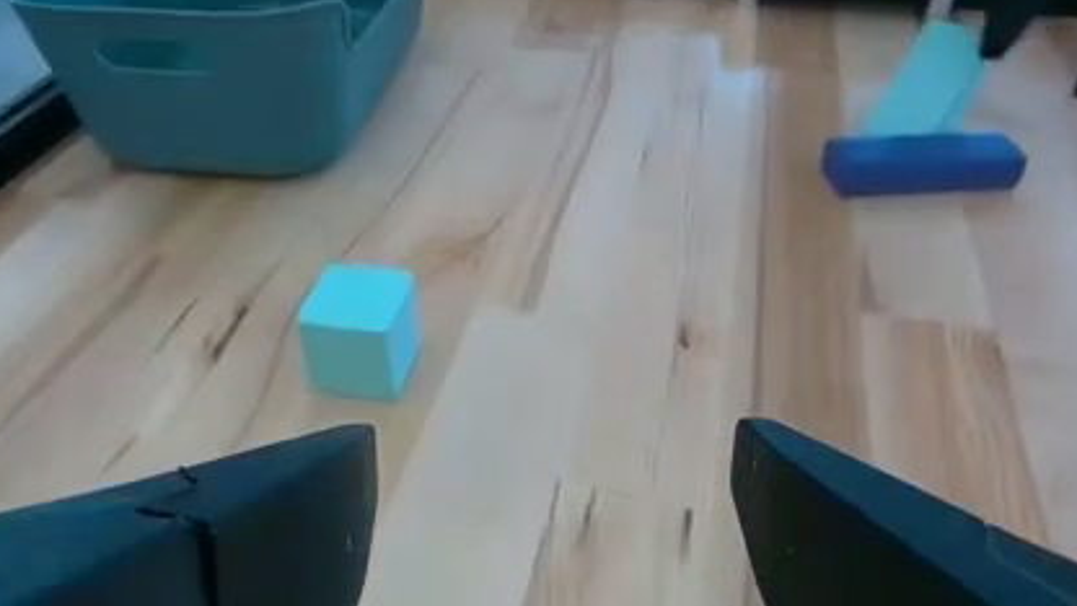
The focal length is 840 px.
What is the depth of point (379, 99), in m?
0.408
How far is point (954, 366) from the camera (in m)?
0.271
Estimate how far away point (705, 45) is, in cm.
45.6
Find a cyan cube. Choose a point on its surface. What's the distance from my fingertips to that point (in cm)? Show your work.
Where the fingertips would meet: at (552, 462), depth ≈ 11.0 cm
Cyan cube: at (358, 327), depth ≈ 24.9 cm
Forward = object depth - fingertip depth = 24.9 - 11.0 = 13.9 cm
Right of the fingertips ≈ -4.4 cm
Down from the fingertips ≈ -1.5 cm
Distance = √(forward² + right² + down²) = √(13.9² + (-4.4)² + (-1.5)²) = 14.7 cm
